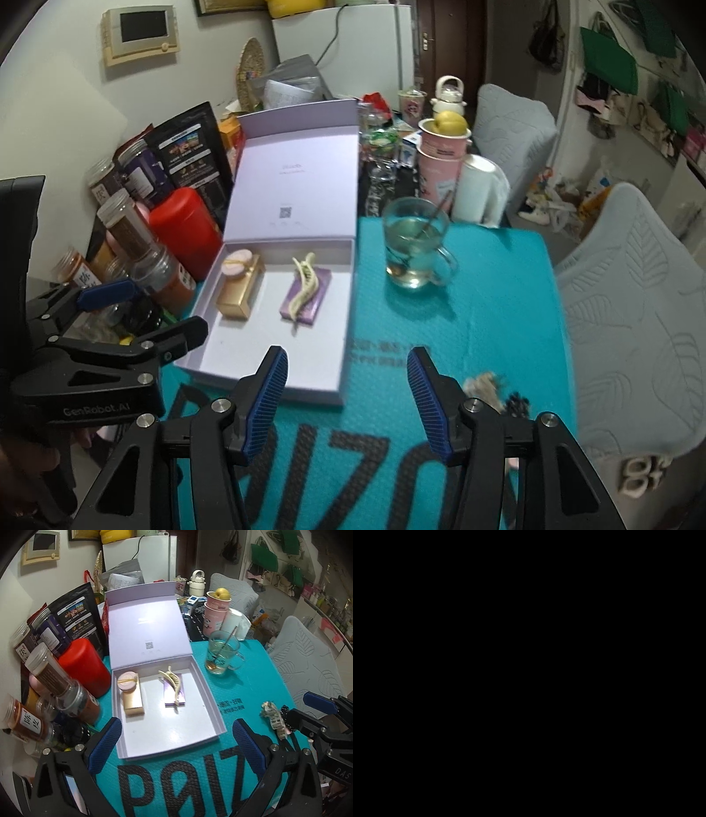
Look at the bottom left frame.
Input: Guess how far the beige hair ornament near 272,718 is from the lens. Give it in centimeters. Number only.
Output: 28.0
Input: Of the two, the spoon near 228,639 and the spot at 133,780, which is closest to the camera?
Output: spot at 133,780
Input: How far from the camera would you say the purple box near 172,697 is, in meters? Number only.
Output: 0.329
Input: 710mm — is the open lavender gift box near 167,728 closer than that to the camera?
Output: yes
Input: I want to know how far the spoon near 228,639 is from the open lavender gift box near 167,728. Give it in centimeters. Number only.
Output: 29.0
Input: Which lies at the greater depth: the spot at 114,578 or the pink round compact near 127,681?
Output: spot at 114,578
